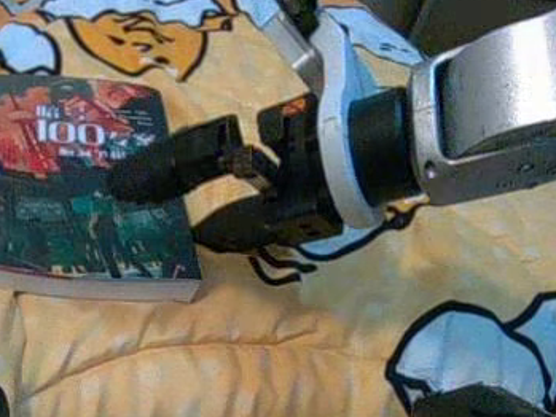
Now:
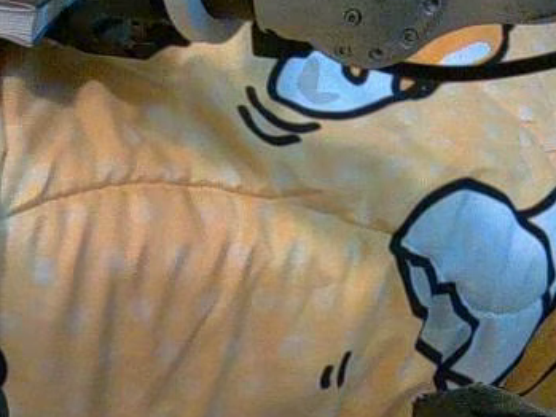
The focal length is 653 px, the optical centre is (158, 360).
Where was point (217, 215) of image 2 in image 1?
[220, 368]
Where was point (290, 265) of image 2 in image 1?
[295, 404]
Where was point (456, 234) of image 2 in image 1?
[447, 354]
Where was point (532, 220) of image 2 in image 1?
[519, 330]
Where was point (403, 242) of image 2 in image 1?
[398, 368]
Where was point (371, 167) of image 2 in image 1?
[359, 302]
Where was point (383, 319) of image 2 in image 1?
out of view
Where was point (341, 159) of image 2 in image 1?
[330, 298]
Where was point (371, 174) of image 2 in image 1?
[360, 308]
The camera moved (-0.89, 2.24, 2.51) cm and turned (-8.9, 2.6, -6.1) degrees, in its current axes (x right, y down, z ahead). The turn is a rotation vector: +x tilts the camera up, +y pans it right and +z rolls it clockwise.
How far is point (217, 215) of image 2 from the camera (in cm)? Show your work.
Match in image 1: (220, 368)
Lens distortion: small
Without the rotation = (220, 368) rotated by (8.9, -2.6, 6.1) degrees = (195, 271)
Parallax in y = 271 − 215 = 56 px
Pixels from centre = 271 − 360 = -89 px
Depth = (focal length × move down − pixels from centre × move ahead) / parallax = (653 × 2.24 − (-89) × 2.51) / 56 = (1462.72 − (-223.39)) / 56 = 1686.11 / 56 = 30.1 cm
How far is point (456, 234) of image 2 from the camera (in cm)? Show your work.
Match in image 1: (447, 354)
Lens distortion: small
Without the rotation = (447, 354) rotated by (8.9, -2.6, 6.1) degrees = (419, 282)
Parallax in y = 282 − 234 = 48 px
Pixels from centre = 282 − 360 = -78 px
Depth = (focal length × move down − pixels from centre × move ahead) / parallax = (653 × 2.24 − (-78) × 2.51) / 48 = (1462.72 − (-195.78)) / 48 = 1658.5 / 48 = 34.6 cm
